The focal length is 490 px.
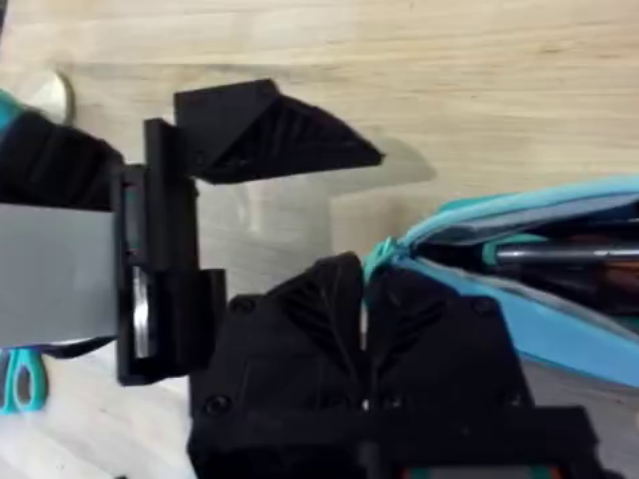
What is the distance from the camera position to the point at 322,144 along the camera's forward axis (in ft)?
0.79

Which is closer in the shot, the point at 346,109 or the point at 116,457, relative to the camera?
the point at 346,109

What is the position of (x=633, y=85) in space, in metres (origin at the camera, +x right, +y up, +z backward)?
(0.172, 0.085, -0.252)

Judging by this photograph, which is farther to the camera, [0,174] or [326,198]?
[326,198]

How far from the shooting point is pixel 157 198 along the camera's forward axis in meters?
0.23

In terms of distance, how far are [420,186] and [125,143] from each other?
0.980ft

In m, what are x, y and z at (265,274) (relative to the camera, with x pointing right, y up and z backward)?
(-0.040, -0.027, -0.373)

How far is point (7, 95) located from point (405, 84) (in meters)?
0.38

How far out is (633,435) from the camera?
23.9cm

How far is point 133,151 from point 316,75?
20.1 cm

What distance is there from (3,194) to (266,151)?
0.14 meters

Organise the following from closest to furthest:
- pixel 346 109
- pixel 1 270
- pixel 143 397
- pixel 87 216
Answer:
pixel 1 270, pixel 87 216, pixel 346 109, pixel 143 397

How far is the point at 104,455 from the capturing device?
44.7 centimetres

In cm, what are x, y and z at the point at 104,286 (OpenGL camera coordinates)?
(-9.3, -2.1, -22.1)

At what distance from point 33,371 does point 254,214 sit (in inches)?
11.24

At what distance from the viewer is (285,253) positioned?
1.197 ft

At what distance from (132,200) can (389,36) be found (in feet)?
0.69

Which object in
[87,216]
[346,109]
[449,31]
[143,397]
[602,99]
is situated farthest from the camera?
[143,397]

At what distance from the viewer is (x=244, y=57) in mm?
404

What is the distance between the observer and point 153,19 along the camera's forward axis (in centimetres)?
46.9

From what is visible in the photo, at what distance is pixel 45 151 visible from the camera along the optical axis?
0.28m

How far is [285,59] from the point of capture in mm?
382

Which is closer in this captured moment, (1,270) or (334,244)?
(1,270)
